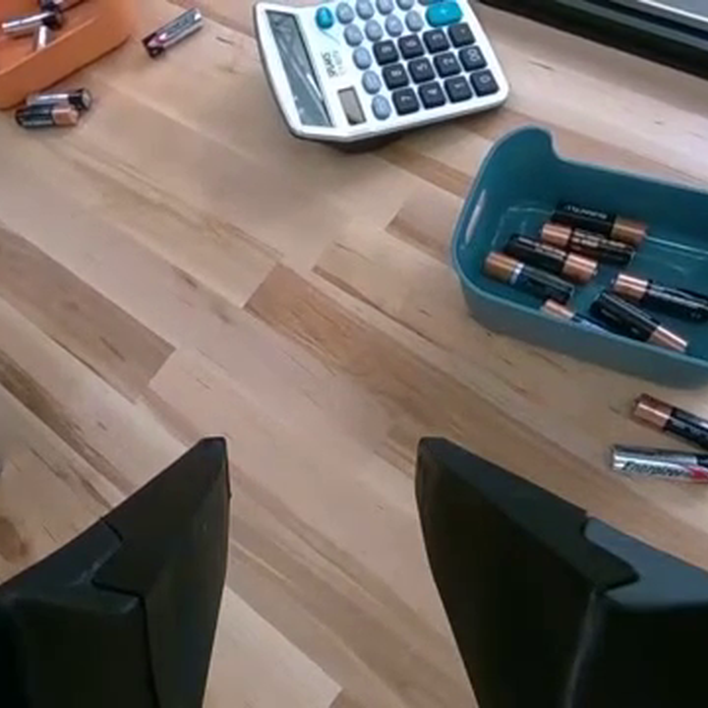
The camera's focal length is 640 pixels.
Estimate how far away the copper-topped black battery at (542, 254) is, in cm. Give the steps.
Physical span ~ 4.9 cm
Endpoints: (508, 242), (595, 275)
Apparent span = sqrt((595 - 508)**2 + (275 - 242)**2) = 93 px
Depth = focal length * physical span / apparent span = 640 * 4.9 / 93 = 33.7 cm
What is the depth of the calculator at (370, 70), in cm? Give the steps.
Physical span ~ 15.0 cm
Endpoints: (265, 73), (499, 67)
Apparent span = sqrt((499 - 265)**2 + (73 - 67)**2) = 234 px
Depth = focal length * physical span / apparent span = 640 * 15.0 / 234 = 41.0 cm
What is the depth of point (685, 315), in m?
0.332
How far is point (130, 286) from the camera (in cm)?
42.8
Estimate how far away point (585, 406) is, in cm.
33.8
